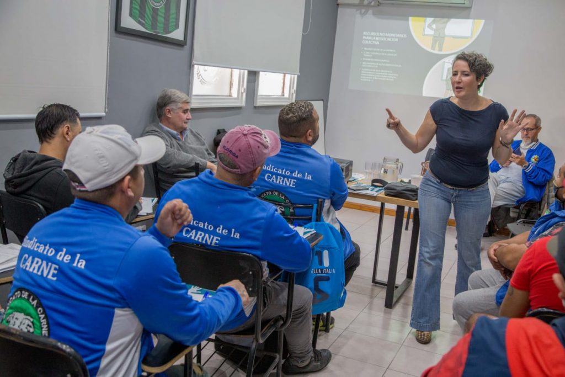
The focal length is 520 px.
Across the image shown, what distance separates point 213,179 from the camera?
185cm

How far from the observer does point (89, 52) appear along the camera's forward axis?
10.3 ft

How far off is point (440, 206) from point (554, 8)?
3.87m

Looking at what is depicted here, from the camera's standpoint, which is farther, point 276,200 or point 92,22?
point 92,22

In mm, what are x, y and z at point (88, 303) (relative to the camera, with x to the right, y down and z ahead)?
(-424, 251, 1144)

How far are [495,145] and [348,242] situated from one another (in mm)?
951

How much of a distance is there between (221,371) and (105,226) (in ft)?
5.25

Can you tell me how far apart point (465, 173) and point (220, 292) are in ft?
5.97

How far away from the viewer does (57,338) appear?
3.81ft

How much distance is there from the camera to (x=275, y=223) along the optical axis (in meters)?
1.83

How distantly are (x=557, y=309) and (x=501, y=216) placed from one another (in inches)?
167

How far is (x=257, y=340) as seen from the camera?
6.39 ft

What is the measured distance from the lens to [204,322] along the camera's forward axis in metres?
1.32

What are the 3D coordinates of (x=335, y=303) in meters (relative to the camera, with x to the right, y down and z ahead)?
(0.25, 0.55, 2.49)

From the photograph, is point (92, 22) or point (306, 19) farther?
point (306, 19)

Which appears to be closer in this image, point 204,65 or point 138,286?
point 138,286

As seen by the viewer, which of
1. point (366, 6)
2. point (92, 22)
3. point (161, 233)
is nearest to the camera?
point (161, 233)

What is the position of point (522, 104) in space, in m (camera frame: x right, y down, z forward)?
(2.66, -0.93, 5.79)

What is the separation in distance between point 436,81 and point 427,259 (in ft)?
12.2

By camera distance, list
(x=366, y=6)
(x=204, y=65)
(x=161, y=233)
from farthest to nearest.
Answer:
(x=366, y=6)
(x=204, y=65)
(x=161, y=233)

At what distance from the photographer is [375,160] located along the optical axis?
653 centimetres

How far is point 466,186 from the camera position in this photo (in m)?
2.85

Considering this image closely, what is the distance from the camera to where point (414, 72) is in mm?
6207
